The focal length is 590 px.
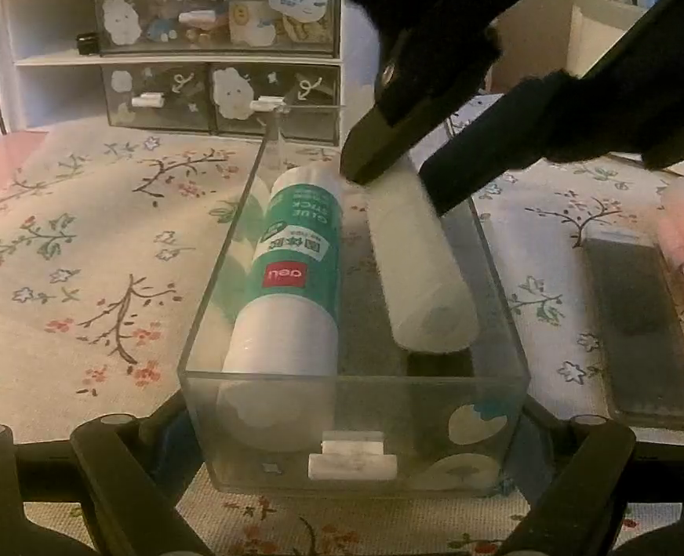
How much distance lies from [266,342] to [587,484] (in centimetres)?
7.9

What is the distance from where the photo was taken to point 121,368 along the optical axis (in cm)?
17.1

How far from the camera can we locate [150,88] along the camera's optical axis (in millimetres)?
307

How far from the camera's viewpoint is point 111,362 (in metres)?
0.17

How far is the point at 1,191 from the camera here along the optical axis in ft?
0.88

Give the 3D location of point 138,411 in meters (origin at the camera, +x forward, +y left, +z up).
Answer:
(0.158, 0.058, -0.038)

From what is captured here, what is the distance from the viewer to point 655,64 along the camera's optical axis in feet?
0.34

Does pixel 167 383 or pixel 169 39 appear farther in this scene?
pixel 169 39

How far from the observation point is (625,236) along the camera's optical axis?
236 mm

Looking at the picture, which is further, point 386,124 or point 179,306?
point 179,306

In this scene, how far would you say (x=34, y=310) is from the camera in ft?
0.63

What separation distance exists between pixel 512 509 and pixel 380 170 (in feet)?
0.30

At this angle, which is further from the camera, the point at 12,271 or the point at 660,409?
the point at 12,271

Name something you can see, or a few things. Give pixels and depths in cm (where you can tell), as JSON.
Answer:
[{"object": "clear box", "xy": [358, 439]}, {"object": "glue stick", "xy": [284, 278], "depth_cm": 15.2}, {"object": "drawer", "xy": [217, 8], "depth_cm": 27.2}]

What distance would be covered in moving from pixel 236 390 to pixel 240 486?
0.117 feet

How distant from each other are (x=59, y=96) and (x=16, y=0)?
7.3cm

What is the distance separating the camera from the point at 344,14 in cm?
26.5

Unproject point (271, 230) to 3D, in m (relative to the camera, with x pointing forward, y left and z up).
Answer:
(0.176, 0.021, 0.014)
